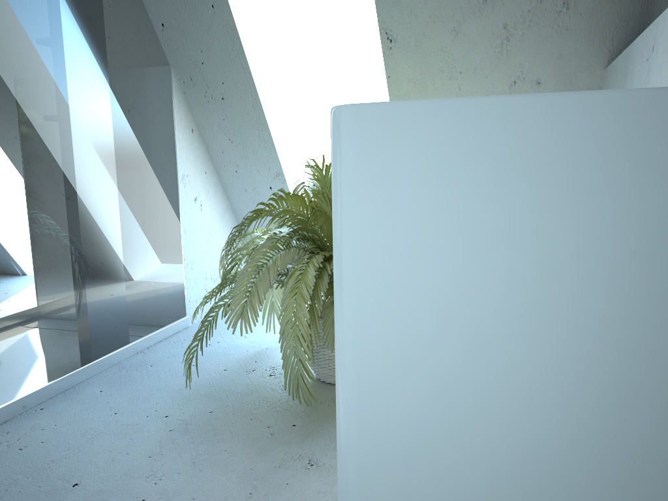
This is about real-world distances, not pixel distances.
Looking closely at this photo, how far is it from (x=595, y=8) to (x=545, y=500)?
2521 millimetres

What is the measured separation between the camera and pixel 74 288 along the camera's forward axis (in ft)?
7.59

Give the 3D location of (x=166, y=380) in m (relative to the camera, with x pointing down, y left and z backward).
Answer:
(0.53, 0.69, -2.36)

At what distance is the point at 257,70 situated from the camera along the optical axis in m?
2.90

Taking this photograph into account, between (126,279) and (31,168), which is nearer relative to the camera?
(31,168)

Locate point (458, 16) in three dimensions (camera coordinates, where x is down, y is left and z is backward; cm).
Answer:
(-98, -52, -241)

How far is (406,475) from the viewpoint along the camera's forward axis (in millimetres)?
188

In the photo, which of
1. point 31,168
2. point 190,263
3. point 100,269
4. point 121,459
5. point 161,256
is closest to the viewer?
point 121,459

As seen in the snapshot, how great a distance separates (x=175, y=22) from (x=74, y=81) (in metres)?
0.67

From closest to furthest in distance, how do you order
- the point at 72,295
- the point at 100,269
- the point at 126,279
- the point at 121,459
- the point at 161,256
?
the point at 121,459
the point at 72,295
the point at 100,269
the point at 126,279
the point at 161,256

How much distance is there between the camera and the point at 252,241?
2164mm

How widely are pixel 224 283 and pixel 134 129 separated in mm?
1010

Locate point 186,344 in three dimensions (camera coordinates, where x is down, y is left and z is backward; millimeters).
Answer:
(460, 721, -2822)

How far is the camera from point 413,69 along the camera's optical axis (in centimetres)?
263

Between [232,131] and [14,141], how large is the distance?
1.28 metres

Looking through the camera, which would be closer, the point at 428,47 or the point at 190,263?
the point at 428,47

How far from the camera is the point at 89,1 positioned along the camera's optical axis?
236cm

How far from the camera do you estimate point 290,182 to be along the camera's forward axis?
3.37m

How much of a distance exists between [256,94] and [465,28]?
3.53 ft

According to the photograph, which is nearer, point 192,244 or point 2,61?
point 2,61

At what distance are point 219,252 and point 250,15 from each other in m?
1.34

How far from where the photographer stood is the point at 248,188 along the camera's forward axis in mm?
3423

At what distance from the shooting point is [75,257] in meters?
2.32
